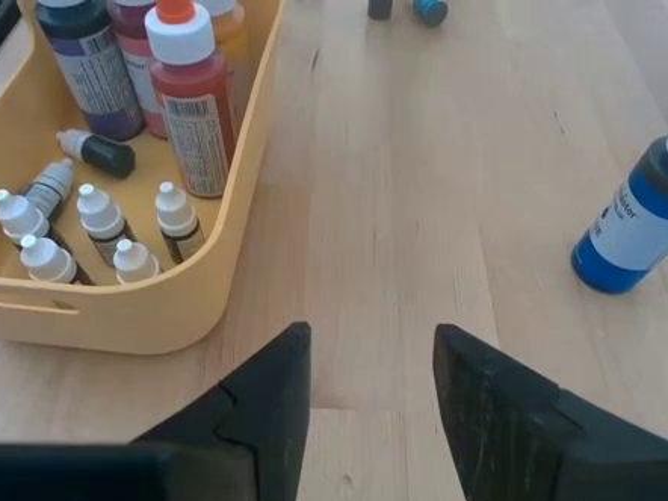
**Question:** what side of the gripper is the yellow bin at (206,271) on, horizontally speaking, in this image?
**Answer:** left

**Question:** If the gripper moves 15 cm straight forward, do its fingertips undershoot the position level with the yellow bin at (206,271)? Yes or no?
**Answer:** no

